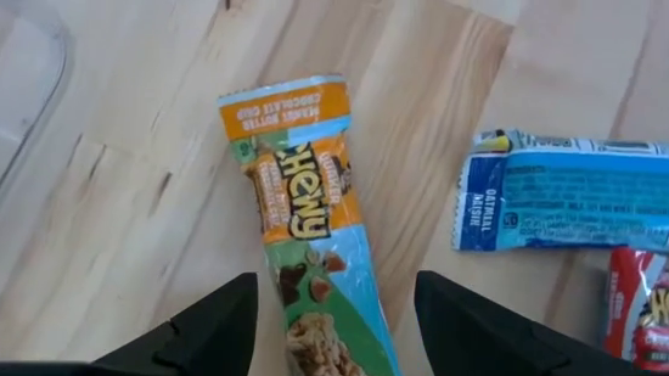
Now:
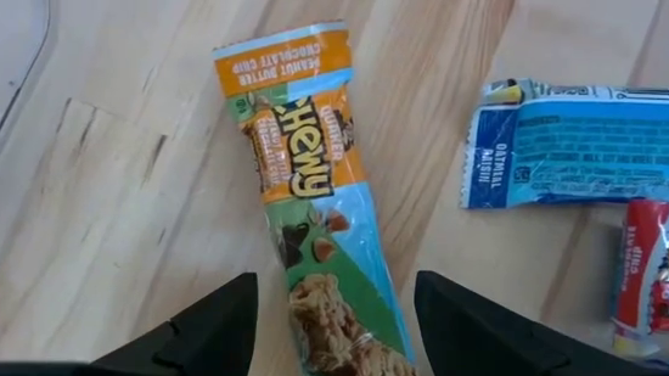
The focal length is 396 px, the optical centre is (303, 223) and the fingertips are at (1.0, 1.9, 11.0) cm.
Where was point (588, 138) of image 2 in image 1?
[572, 187]
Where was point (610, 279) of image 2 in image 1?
[595, 322]
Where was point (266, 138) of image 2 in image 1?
[268, 181]
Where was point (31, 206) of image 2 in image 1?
[38, 238]
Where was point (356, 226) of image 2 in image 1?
[352, 268]
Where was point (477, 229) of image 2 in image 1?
[468, 270]
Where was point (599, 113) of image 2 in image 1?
[582, 164]
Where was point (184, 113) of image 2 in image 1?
[189, 152]
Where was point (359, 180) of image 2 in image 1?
[355, 223]
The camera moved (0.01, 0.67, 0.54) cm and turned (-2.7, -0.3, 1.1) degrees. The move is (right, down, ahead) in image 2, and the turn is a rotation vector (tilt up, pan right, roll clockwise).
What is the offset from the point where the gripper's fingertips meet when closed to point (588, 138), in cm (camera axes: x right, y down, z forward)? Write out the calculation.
Match in image 1: (572, 187)
Lens distortion: small
With the camera's turn undone = (572, 187) rotated by (2.7, 0.3, -1.1) degrees = (576, 163)
Disparity in y = 163 - 138 = 25 px
Pixels from centre = 163 - 223 = -60 px
Depth = (focal length · move down - pixels from centre · move ahead) / disparity = (396 · 0.67 - (-60) · 0.54) / 25 = (265.32 - (-32.4)) / 25 = 297.72 / 25 = 11.9 cm
Right of the camera = (x - centre x) · depth / focal length = (588 - 303) · 11.9 / 396 = 8.6 cm
Down from the camera = (y - centre y) · depth / focal length = (138 - 223) · 11.9 / 396 = -2.6 cm
Offset = (right, down, depth) - fingertips = (8.6, -2.6, 11.9) - (1.0, 1.9, 11.0) = (7.6, -4.5, 0.9) cm
Between the fingers? no
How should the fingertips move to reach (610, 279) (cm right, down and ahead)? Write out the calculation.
Match in image 1: (595, 322)
Lens distortion: small
With the camera's turn undone = (595, 322) rotated by (2.7, 0.3, -1.1) degrees = (597, 297)
Disparity in y = 297 - 279 = 18 px
Pixels from centre = 297 - 223 = 74 px
Depth = (focal length · move down - pixels from centre · move ahead) / disparity = (396 · 0.67 - 74 · 0.54) / 18 = (265.32 - 39.96) / 18 = 225.36 / 18 = 12.5 cm
Right of the camera = (x - centre x) · depth / focal length = (610 - 303) · 12.5 / 396 = 9.7 cm
Down from the camera = (y - centre y) · depth / focal length = (279 - 223) · 12.5 / 396 = 1.8 cm
Offset = (right, down, depth) - fingertips = (9.7, 1.8, 12.5) - (1.0, 1.9, 11.0) = (8.7, -0.1, 1.5) cm
Between the fingers? no
